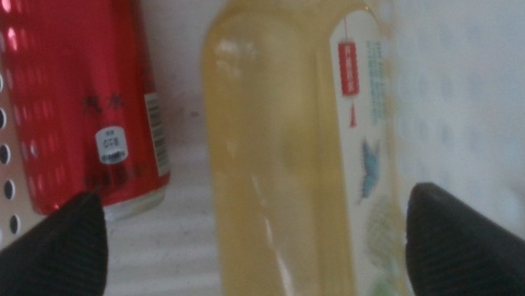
Operator: Would a 1 inch advance of the TCP along its approach vector fall short of the red can at 75,56? Write 1 for yes and 0 for no.
Robot: 1
Operator: Would a 3 inches advance of the TCP along its approach vector fall short of the yellow tea bottle at 293,121? Write 1 for yes and 0 for no.
Robot: 0
Operator: Should you shift left or right to be lined up with the red can at 75,56?
Robot: Left
Operator: Which way should the end effector shift to line up with the yellow tea bottle at 293,121, left or right?
Robot: Right
